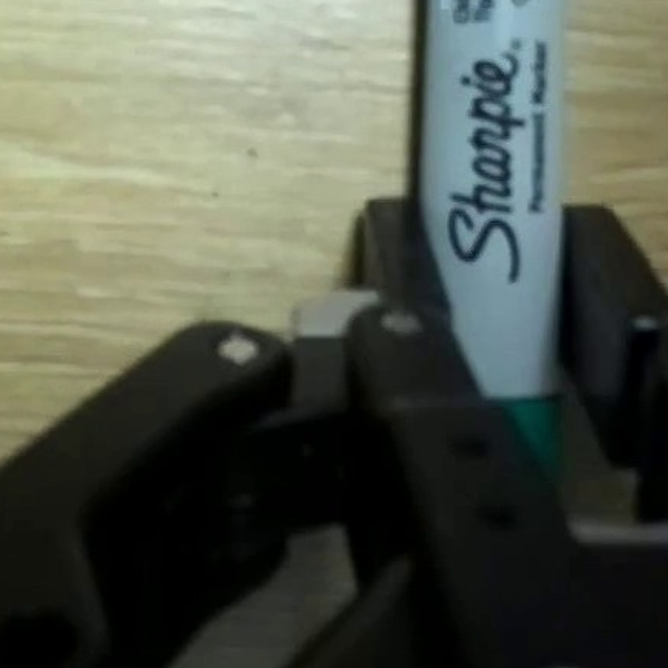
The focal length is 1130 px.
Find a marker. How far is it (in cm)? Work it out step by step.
Pixel: (492, 81)
Endpoints: (423, 122), (562, 123)
Span in the image = √((562 - 423)² + (123 - 122)²) = 139 px
Physical span ≈ 2.0 cm
Depth = focal length × physical span / span in the image = 1130 × 2.0 / 139 = 16.3 cm
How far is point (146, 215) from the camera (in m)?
0.17
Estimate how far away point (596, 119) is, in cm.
17.6
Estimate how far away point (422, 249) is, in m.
0.15
